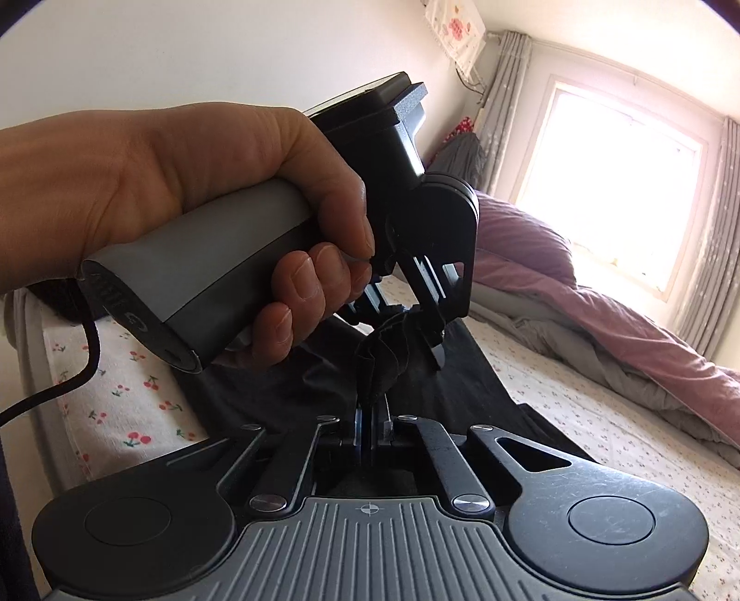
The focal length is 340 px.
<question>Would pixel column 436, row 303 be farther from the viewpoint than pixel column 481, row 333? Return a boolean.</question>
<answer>False</answer>
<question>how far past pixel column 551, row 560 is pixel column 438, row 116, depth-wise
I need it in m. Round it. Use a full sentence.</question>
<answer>The difference in camera distance, pixel column 438, row 116 minus pixel column 551, row 560, is 1.99 metres.</answer>
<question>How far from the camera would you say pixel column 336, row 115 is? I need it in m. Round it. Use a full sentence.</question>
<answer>The distance between the lens and pixel column 336, row 115 is 0.12 metres.</answer>
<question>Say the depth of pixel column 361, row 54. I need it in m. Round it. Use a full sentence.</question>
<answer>The z-distance from the camera to pixel column 361, row 54 is 1.23 metres.</answer>
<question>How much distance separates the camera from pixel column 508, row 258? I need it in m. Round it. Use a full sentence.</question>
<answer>Relative to the camera, pixel column 508, row 258 sits at a depth of 0.81 metres.</answer>
